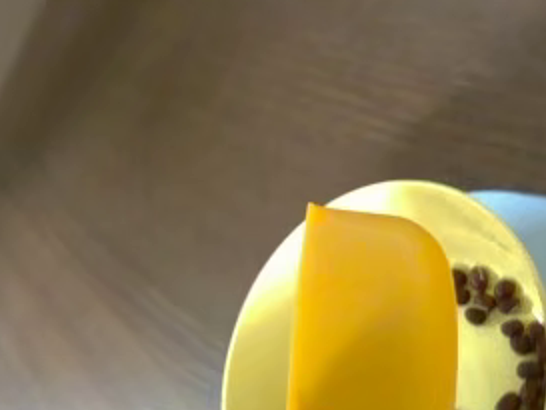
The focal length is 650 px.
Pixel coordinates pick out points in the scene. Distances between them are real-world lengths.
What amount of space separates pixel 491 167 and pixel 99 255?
33.3 centimetres

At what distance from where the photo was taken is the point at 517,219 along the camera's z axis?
0.221 meters

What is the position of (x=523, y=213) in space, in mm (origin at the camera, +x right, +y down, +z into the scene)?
(86, 3, 221)

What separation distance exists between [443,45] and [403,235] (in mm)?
225

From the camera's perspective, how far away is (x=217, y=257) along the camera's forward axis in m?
0.407

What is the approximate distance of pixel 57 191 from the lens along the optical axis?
2.052ft

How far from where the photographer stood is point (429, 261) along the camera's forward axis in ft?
0.441

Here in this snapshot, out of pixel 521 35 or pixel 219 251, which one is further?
pixel 219 251

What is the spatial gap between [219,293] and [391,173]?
5.18 inches

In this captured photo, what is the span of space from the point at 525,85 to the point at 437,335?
20.0 centimetres

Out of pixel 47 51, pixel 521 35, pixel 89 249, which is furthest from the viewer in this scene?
pixel 47 51

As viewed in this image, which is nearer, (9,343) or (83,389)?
(83,389)

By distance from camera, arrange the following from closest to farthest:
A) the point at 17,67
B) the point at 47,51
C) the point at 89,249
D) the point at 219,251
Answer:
1. the point at 219,251
2. the point at 89,249
3. the point at 47,51
4. the point at 17,67

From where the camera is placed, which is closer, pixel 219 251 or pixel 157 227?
pixel 219 251

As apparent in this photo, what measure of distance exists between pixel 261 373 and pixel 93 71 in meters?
0.507

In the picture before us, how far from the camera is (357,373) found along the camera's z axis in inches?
4.74

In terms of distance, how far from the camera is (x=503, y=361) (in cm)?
20.2

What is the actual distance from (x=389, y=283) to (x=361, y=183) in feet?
0.703

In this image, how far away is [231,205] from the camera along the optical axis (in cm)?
41.7

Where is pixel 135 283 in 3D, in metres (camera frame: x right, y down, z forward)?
(-0.098, 0.056, 0.465)

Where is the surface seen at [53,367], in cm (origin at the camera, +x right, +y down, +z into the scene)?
(-17.1, 12.7, 50.5)

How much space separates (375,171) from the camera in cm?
33.8

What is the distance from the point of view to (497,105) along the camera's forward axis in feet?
0.976
